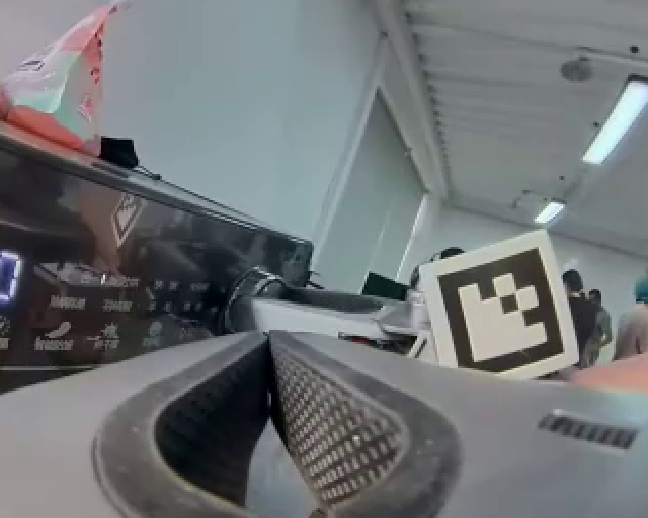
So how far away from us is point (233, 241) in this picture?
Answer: 200 millimeters.
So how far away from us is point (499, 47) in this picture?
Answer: 1902 millimeters.
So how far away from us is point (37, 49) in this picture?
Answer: 422 millimeters.
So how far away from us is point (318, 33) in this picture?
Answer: 1310 millimeters.
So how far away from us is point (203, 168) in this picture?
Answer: 1035 millimeters.
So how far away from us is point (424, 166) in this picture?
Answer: 4084 millimeters.
